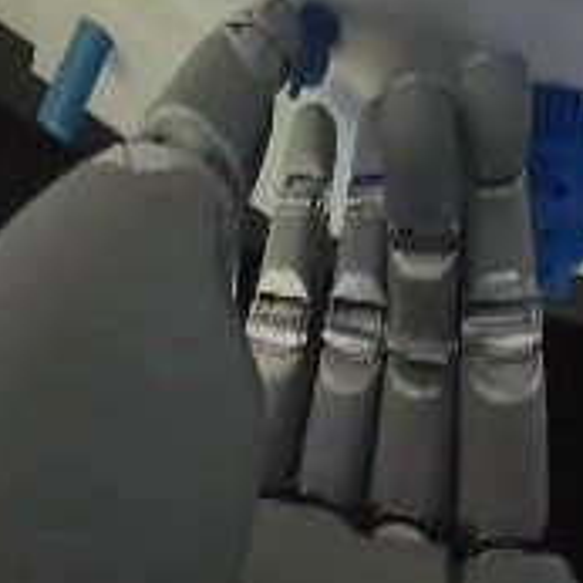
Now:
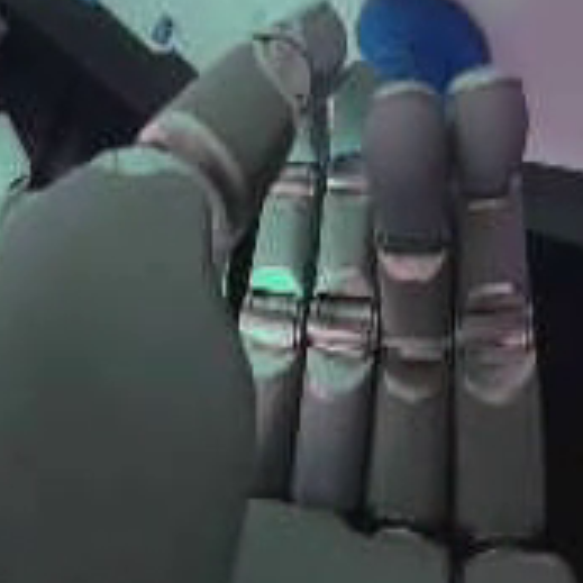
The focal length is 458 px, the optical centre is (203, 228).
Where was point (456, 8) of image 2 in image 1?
out of view
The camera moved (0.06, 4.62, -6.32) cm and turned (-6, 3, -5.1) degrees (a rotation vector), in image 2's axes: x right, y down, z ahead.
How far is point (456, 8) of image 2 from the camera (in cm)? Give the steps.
Same point in image 1: out of view, so can't triangulate
Depth by eye ~ 14.9 cm
